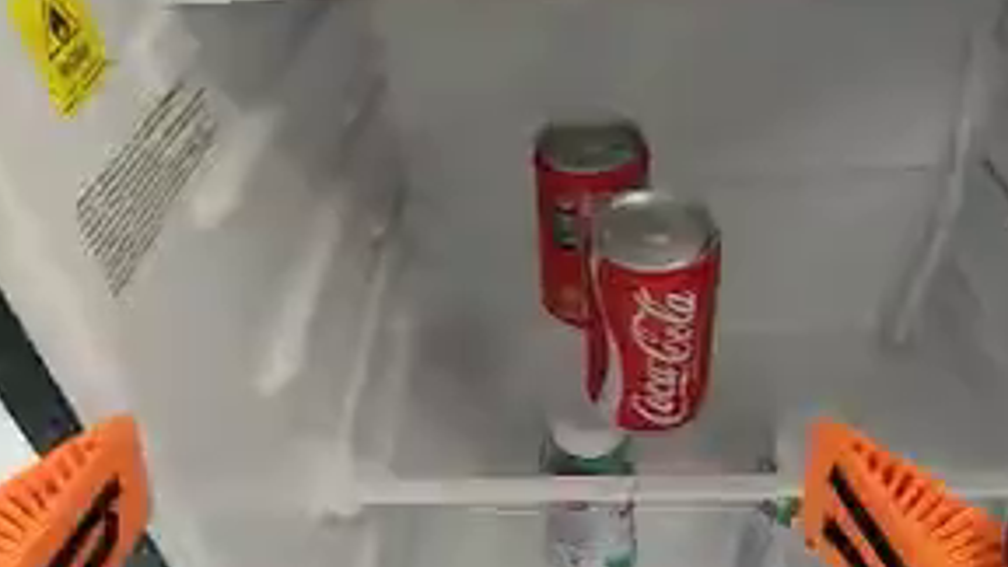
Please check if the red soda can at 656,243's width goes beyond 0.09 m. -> no
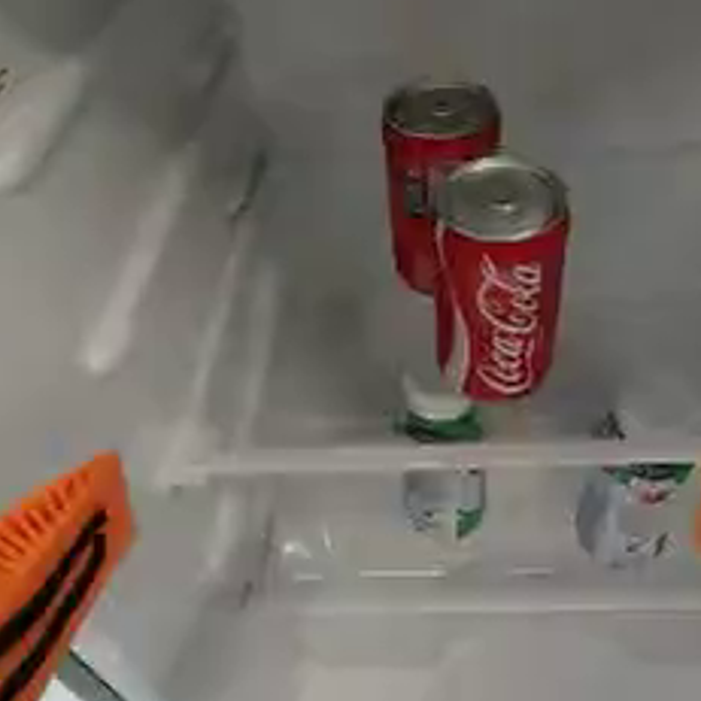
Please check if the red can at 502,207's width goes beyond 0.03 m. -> yes
